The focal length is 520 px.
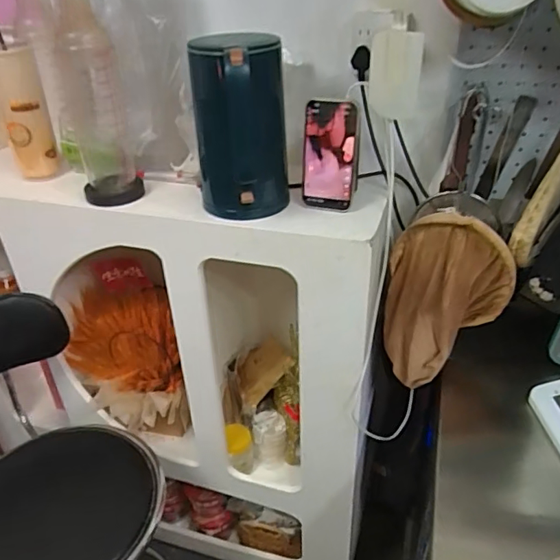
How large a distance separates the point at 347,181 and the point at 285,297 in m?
0.420

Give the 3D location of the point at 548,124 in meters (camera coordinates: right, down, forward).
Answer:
(0.418, -0.242, 0.803)

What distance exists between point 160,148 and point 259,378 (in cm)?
53.5

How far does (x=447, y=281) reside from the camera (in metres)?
0.806

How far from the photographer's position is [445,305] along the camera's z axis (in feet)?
2.669

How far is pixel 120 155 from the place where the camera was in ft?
2.908

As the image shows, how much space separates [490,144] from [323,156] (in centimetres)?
28.8

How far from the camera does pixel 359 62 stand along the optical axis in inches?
31.24

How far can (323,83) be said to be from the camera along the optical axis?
860 millimetres

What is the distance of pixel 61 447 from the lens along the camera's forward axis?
1.050 meters

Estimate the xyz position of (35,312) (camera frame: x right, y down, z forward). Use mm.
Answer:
(-482, 64, 1017)

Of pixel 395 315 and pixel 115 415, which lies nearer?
pixel 395 315

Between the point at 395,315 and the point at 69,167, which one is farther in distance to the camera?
the point at 69,167

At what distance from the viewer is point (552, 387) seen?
763mm

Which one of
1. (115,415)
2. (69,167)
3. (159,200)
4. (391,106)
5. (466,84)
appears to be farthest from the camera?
(115,415)

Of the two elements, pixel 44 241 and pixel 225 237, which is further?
pixel 44 241

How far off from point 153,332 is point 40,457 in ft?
1.083

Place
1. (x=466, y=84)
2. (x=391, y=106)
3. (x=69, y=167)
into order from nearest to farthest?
1. (x=391, y=106)
2. (x=466, y=84)
3. (x=69, y=167)

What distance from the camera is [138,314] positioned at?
1.142 m

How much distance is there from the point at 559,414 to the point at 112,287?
3.037 ft

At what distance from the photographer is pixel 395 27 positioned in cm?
66.1

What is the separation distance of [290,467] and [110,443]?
0.419m

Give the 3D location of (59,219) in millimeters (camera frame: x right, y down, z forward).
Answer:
(-380, -103, 889)
